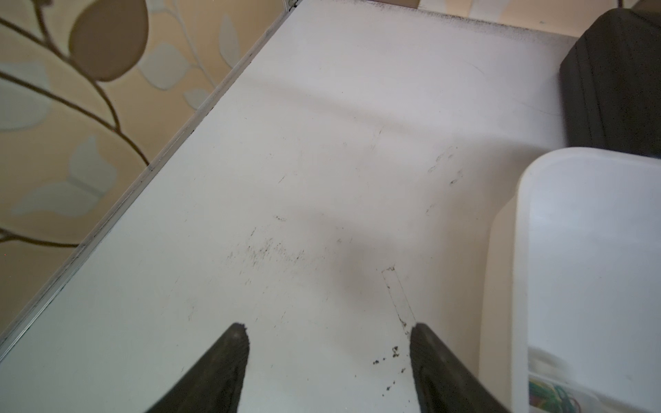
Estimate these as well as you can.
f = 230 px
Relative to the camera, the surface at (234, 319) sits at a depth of 20.2 centimeters.
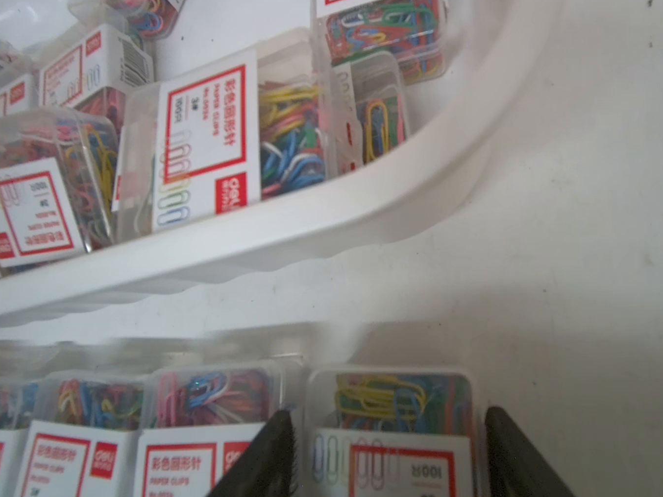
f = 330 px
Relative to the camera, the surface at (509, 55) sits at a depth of 5.3 centimeters.
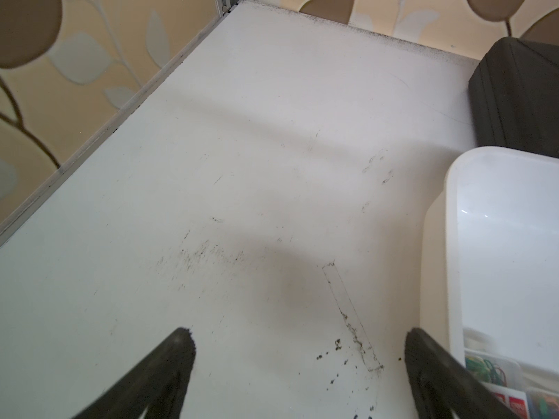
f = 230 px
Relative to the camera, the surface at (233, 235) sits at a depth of 23.0 centimeters.
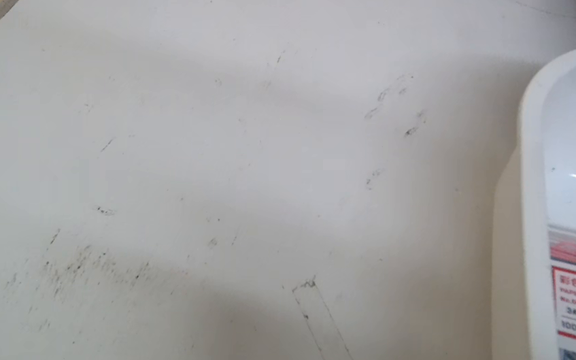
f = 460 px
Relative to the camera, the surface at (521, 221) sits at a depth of 17.2 centimeters.
